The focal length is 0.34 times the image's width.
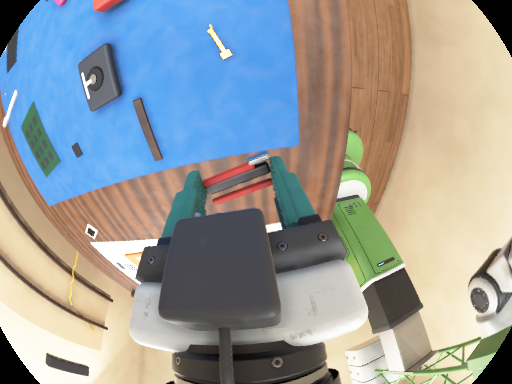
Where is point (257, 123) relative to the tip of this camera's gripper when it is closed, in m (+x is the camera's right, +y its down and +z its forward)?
(0.021, -0.116, 0.157)

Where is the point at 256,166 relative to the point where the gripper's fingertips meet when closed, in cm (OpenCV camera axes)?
(1.8, -0.7, -1.0)

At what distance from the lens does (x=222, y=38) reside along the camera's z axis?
0.21m

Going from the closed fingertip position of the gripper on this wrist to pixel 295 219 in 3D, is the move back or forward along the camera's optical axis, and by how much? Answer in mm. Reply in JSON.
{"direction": "back", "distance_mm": 65}

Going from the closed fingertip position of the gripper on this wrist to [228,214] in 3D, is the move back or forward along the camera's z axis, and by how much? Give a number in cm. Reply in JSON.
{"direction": "back", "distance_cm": 10.1}

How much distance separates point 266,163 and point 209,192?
0.190 ft

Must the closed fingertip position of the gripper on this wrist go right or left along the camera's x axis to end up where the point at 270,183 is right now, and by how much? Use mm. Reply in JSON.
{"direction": "right", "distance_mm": 31}

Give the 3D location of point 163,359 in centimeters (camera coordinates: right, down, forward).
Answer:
(-119.8, 216.9, 126.8)

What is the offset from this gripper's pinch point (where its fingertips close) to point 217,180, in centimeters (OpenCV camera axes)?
(-1.4, 0.5, -1.2)

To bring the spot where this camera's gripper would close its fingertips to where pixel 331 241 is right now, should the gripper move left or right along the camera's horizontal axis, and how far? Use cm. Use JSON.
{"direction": "right", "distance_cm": 4.9}

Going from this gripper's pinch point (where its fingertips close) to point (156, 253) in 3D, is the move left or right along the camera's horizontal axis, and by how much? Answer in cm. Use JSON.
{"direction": "left", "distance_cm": 3.0}

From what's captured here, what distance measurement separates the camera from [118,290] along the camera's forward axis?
146.4 cm

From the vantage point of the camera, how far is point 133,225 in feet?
1.52

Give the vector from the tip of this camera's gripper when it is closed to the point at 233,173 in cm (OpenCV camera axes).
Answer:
(-0.1, -0.1, -1.5)

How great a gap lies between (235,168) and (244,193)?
0.03 meters

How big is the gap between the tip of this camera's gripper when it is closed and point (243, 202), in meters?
0.29

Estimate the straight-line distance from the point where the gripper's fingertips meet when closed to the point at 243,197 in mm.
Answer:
281

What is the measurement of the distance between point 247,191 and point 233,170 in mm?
24

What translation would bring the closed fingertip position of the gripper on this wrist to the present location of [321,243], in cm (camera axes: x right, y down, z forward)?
(4.5, 3.6, -9.1)

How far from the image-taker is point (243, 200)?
0.44 meters
